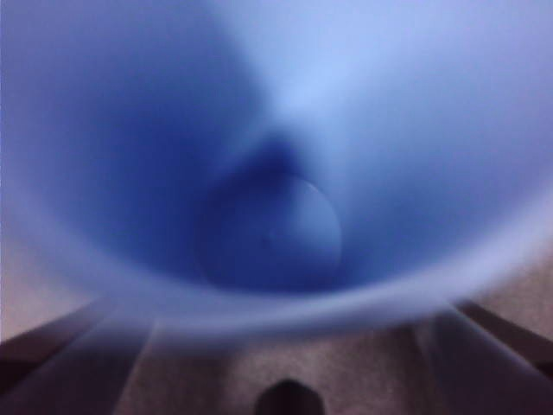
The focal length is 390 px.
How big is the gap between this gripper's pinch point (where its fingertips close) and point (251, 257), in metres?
0.014

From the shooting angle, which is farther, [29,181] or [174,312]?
[174,312]

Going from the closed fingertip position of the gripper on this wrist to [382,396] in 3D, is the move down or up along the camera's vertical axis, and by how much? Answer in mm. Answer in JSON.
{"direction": "down", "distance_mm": 32}

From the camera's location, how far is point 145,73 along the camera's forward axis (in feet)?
0.291

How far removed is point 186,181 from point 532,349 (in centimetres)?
9.4

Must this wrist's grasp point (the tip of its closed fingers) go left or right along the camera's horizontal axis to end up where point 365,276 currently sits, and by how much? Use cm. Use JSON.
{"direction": "right", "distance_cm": 2.5}

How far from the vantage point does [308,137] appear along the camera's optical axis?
12.2 cm

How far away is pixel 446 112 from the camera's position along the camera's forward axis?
0.262ft

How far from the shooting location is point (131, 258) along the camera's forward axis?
96 mm

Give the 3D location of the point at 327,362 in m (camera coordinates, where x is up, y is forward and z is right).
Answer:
(-0.051, 0.126, 0.014)

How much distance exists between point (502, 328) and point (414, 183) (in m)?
0.036

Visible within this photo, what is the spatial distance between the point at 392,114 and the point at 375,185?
0.023 meters

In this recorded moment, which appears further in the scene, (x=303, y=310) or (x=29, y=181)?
(x=303, y=310)

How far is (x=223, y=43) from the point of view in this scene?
9.6 centimetres

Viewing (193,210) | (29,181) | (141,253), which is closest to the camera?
(29,181)

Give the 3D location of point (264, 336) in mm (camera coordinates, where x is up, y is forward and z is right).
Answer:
(-34, 102, -5)

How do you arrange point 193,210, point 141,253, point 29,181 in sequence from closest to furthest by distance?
1. point 29,181
2. point 141,253
3. point 193,210

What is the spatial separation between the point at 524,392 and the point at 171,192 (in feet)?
0.307

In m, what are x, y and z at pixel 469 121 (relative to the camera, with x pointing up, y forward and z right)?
(0.016, 0.076, 0.036)

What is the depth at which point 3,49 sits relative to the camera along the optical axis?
6.4 centimetres

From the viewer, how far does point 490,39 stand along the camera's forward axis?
0.219 feet

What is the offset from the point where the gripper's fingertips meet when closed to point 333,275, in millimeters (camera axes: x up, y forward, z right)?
(2, 3, 18)

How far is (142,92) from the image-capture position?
0.298ft

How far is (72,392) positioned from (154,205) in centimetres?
4.9

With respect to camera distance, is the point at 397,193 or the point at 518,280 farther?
the point at 518,280

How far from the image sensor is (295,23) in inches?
3.68

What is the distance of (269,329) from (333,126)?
0.059 m
